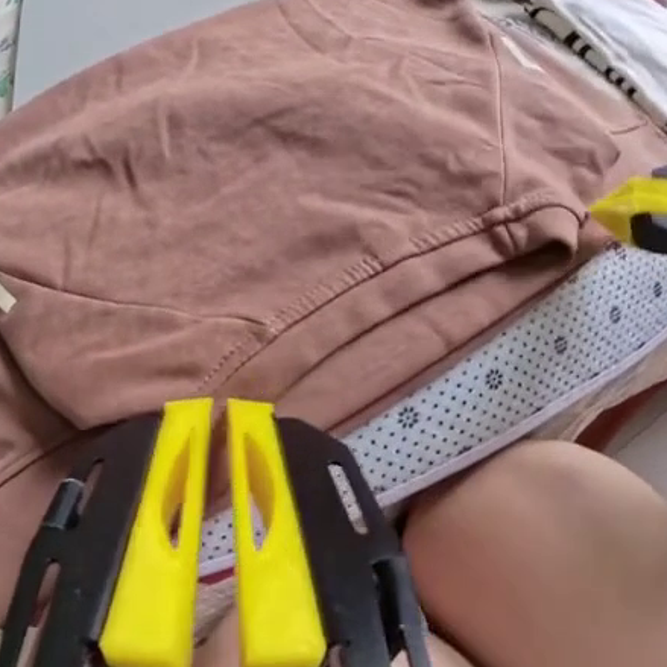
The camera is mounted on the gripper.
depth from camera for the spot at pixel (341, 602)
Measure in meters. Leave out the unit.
0.064
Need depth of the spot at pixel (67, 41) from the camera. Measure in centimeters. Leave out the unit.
39.0
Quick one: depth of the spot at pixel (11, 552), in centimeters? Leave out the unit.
14.0
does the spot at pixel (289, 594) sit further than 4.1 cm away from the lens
yes
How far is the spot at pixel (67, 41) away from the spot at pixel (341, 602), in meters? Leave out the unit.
0.609
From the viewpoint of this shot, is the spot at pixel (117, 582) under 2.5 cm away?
no
